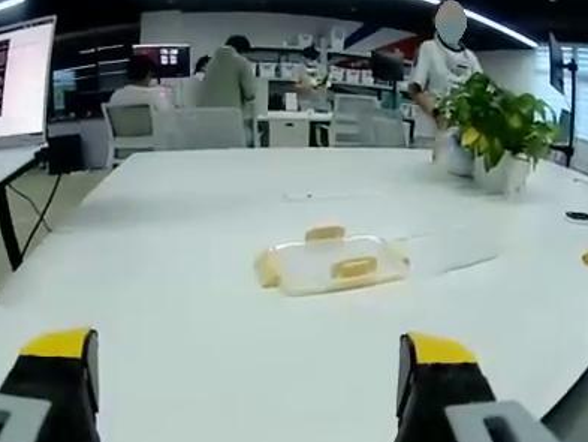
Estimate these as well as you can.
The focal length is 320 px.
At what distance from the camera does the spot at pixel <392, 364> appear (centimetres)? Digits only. 26.1
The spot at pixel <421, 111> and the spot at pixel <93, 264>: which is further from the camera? spot at pixel <421, 111>
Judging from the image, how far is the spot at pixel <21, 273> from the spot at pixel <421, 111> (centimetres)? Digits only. 184.6
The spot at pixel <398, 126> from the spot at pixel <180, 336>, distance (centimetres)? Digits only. 316.0
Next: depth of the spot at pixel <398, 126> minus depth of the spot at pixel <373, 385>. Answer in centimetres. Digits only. 276.9
